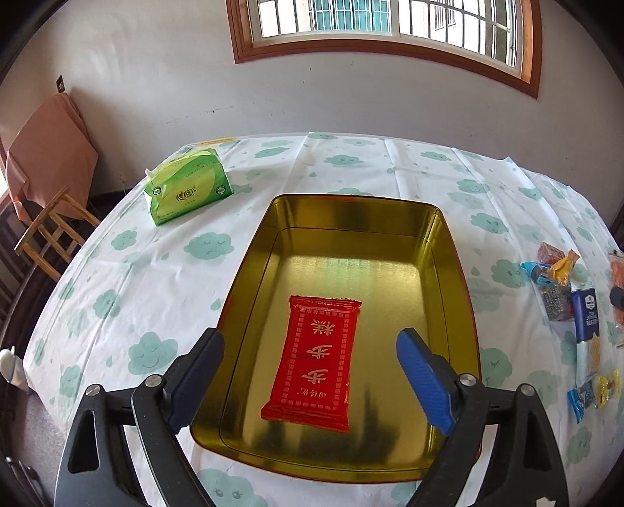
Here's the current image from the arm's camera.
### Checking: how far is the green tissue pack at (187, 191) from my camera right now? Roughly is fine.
That's 306 millimeters.

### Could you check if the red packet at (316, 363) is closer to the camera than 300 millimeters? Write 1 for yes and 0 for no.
1

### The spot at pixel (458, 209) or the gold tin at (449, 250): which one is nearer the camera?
Should be the gold tin at (449, 250).

